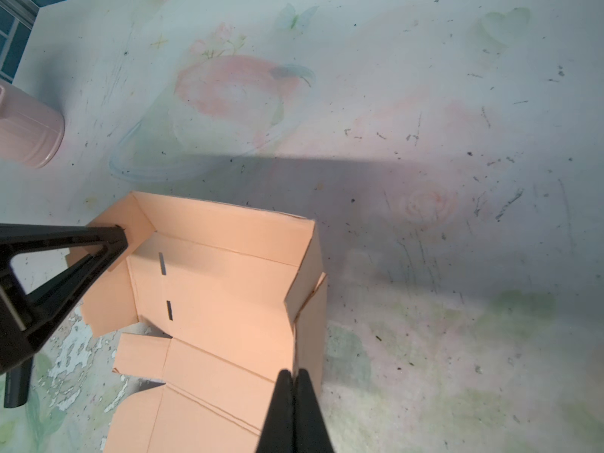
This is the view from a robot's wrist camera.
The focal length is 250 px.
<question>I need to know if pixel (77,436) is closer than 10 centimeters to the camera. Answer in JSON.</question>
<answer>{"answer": false}</answer>
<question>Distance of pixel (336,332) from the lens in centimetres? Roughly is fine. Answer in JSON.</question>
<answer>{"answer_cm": 21}</answer>
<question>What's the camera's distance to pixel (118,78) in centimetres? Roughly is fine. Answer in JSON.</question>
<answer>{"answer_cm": 36}</answer>
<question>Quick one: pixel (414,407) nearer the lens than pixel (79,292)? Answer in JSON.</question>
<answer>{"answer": false}</answer>
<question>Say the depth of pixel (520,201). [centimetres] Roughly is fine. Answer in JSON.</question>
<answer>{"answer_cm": 20}</answer>
